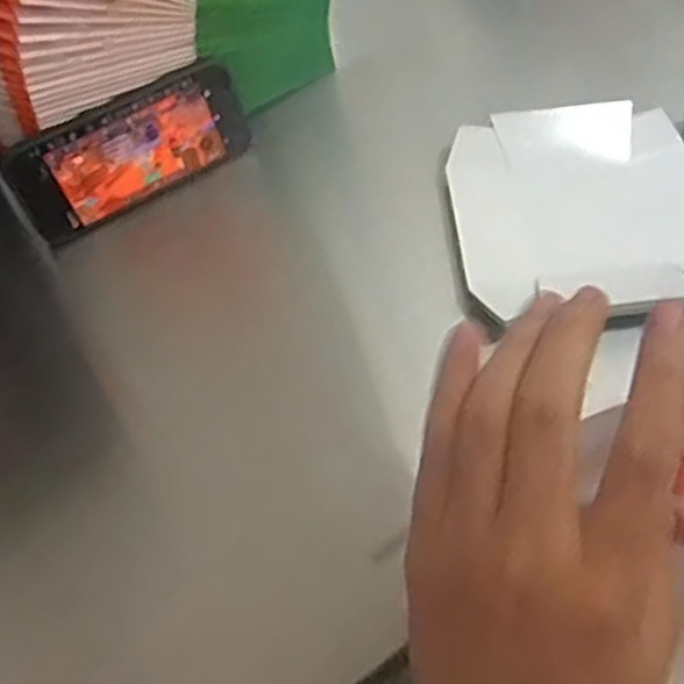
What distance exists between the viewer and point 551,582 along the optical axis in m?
0.23

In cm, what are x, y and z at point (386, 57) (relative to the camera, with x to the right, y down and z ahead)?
(5.5, -35.8, 100.5)

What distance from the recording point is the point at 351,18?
38.70 inches

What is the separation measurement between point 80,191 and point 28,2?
0.13 m

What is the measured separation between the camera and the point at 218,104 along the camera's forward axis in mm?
588

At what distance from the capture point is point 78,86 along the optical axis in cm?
54.6

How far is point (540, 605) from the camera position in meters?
0.23

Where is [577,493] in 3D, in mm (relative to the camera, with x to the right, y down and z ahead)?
(65, 41, 232)

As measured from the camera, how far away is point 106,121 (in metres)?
0.56

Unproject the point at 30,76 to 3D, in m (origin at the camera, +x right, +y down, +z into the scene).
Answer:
(-0.191, -0.167, 0.524)

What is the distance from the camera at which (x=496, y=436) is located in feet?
0.79

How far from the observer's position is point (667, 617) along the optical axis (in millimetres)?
259

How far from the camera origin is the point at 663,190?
0.55 m
